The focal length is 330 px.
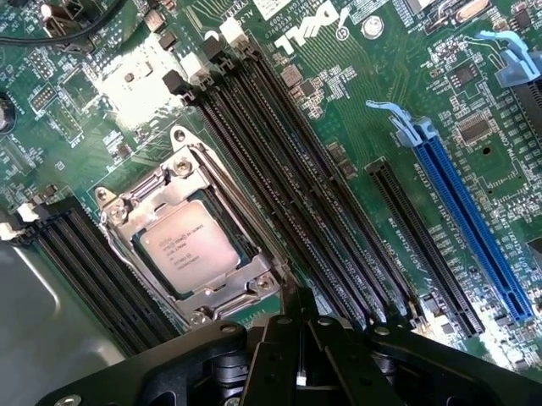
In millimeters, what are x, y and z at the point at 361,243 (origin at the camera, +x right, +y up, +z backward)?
(42, -17, -154)

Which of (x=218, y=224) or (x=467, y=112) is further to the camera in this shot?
(x=218, y=224)

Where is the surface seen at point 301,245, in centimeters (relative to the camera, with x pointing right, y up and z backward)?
(1.5, -1.8, -15.7)

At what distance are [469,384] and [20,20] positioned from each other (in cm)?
22.5

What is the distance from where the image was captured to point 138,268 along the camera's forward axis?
18.2cm

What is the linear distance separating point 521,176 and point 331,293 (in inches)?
3.75

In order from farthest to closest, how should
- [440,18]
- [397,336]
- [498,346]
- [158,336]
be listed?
[158,336]
[498,346]
[440,18]
[397,336]

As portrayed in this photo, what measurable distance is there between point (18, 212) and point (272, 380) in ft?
0.543

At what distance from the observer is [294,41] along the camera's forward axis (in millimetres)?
136

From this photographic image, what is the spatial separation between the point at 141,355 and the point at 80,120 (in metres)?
0.129

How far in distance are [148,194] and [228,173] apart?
0.042 meters

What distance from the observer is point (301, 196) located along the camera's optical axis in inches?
5.98

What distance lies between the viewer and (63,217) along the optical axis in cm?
18.0

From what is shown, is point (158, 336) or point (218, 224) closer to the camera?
point (218, 224)

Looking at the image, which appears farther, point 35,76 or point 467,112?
point 35,76

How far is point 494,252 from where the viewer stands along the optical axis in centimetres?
13.5

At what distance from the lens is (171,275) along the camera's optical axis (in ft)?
0.569

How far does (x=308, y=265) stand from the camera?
0.160 meters

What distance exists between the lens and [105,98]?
16.0 centimetres

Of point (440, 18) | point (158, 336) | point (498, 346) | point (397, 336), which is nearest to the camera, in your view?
point (397, 336)

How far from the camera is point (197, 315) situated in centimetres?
17.9

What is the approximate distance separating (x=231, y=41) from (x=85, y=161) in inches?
4.07

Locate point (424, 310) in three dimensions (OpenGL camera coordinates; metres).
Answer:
(0.074, -0.050, -0.159)
